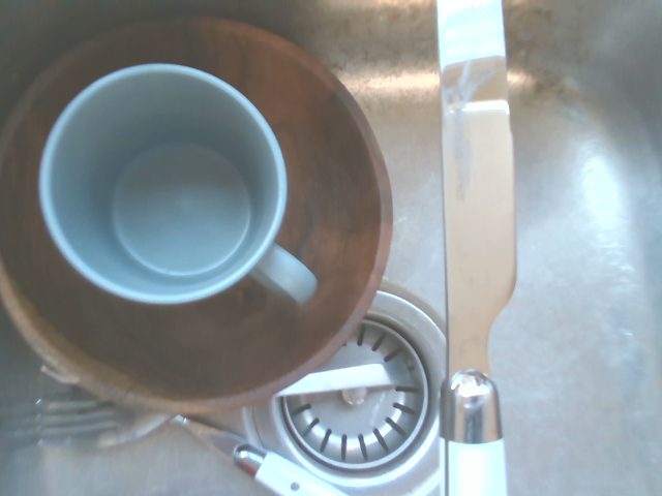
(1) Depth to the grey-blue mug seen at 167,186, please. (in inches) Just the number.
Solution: 11.6
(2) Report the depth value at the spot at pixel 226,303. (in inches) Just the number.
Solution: 12.5
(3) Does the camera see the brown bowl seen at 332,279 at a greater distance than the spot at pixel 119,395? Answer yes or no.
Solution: yes
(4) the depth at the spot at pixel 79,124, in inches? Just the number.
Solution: 9.5
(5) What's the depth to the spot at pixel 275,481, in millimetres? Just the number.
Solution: 313
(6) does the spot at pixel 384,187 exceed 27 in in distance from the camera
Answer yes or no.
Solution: no
